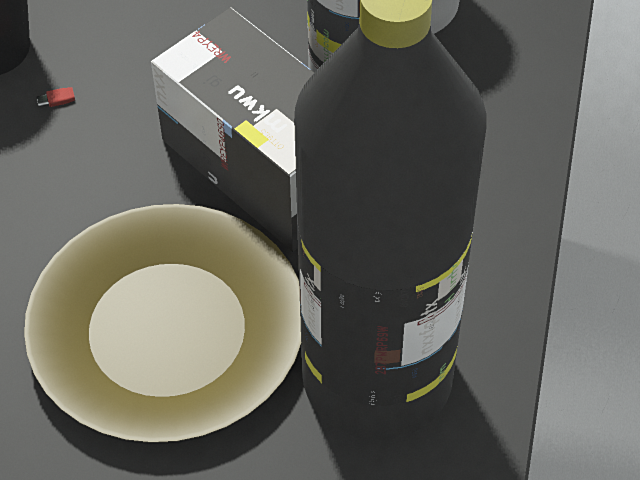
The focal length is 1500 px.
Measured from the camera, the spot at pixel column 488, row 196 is 95.0 cm away.
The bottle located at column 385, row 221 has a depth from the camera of 67.9 cm.
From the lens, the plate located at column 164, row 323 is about 89.2 cm away.
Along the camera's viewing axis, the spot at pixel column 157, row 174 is 96.2 cm out.
